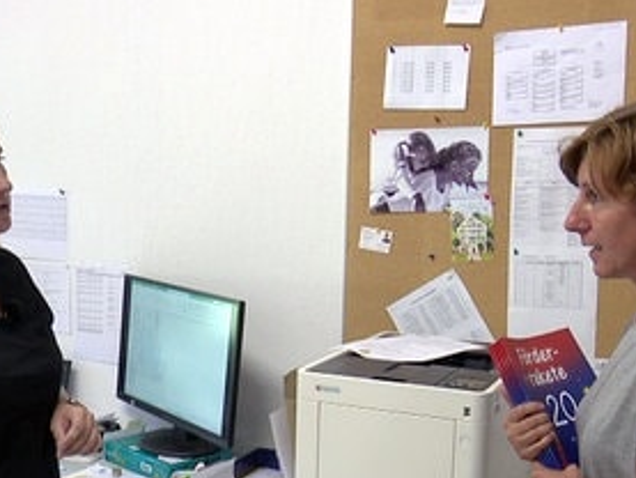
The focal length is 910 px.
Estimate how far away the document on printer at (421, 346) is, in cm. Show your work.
Endpoints: (340, 348), (485, 347)
Physical size ~ 30.0 cm
Apparent size = sqrt((485 - 340)**2 + (348 - 347)**2) = 145 px
Depth = focal length * physical size / apparent size = 910 * 30.0 / 145 = 188.3 cm
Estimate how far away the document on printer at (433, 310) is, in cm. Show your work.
Endpoints: (446, 271), (486, 343)
Physical size ~ 20.6 cm
Apparent size = sqrt((486 - 446)**2 + (343 - 271)**2) = 82 px
Depth = focal length * physical size / apparent size = 910 * 20.6 / 82 = 228.6 cm
